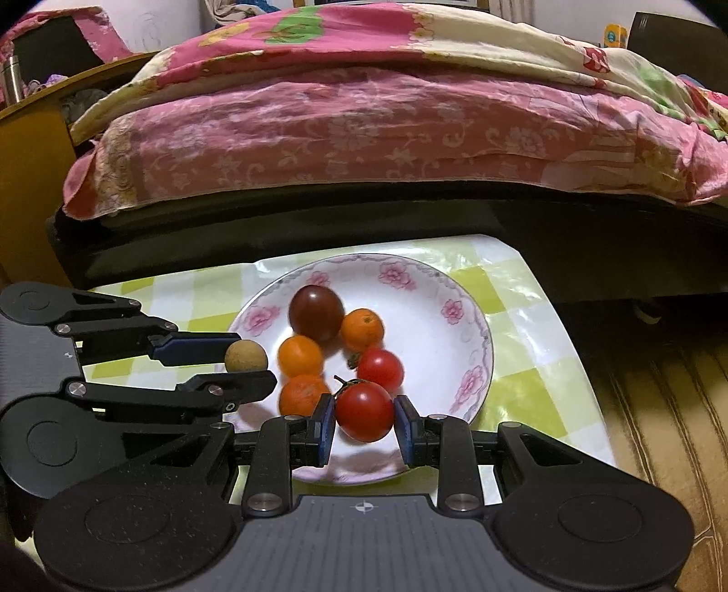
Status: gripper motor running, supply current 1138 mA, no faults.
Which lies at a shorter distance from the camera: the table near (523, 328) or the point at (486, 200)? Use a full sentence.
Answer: Of the table near (523, 328) and the point at (486, 200), the lower depth value goes to the table near (523, 328).
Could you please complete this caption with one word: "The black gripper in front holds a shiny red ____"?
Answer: Tomato
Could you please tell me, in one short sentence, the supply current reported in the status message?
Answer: The reported supply current is 1138 mA.
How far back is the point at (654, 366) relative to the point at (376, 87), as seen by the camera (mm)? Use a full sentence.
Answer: The point at (654, 366) is more remote from the camera than the point at (376, 87) by 245 mm.
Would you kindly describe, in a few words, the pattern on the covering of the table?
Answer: Yellow-green and white checks
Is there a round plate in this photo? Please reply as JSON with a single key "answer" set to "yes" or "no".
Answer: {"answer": "yes"}
